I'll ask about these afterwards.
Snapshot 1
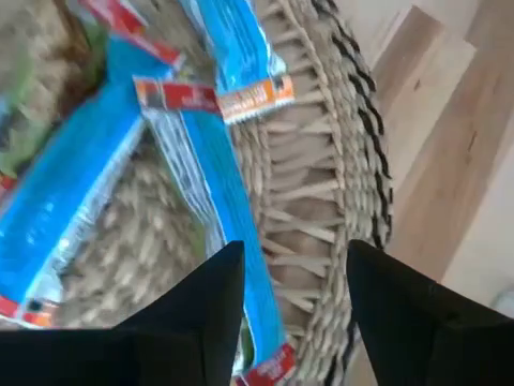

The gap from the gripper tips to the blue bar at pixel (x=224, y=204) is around 4.4 centimetres.
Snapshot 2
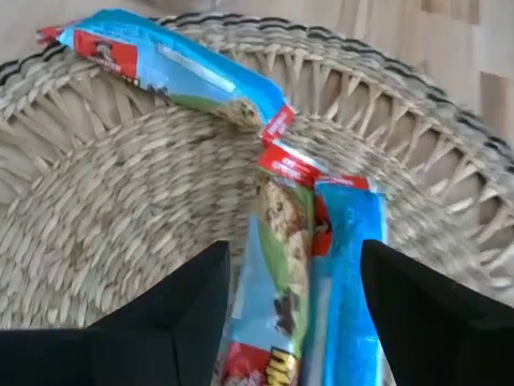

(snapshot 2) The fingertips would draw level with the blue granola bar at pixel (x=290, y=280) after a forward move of 2.8 centimetres.
